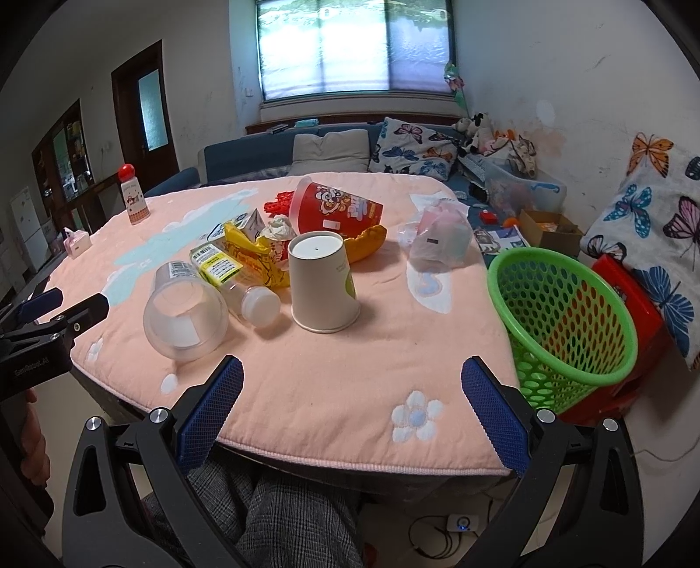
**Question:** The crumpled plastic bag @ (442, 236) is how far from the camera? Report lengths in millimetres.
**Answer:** I'd estimate 323 mm.

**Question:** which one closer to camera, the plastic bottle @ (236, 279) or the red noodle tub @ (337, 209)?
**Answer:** The plastic bottle, I think.

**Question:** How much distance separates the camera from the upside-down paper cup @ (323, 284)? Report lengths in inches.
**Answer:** About 9.5 in.

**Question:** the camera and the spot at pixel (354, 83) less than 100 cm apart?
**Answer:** No.

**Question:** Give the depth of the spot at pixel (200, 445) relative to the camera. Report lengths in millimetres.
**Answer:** Maybe 65 mm.

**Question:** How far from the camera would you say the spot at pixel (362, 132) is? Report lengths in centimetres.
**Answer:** The camera is 181.0 cm from the spot at pixel (362, 132).

